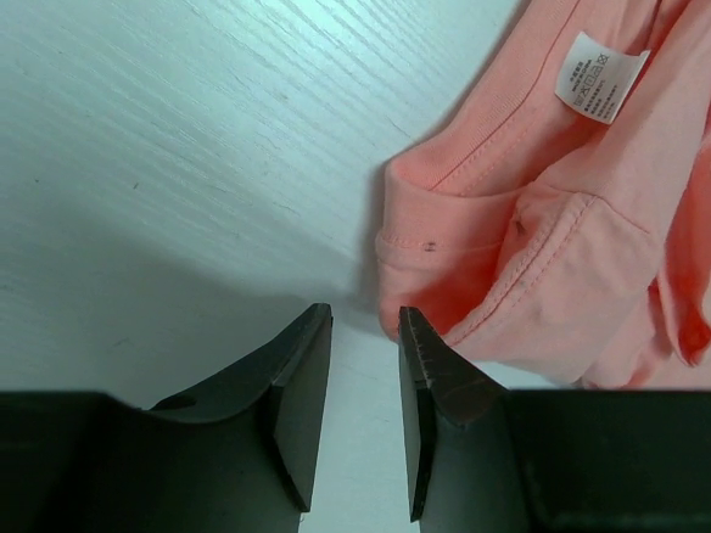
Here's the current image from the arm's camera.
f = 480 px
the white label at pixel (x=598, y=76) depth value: 0.179 metres.
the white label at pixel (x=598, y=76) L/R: Right.
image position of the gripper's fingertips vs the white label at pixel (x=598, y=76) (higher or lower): Lower.
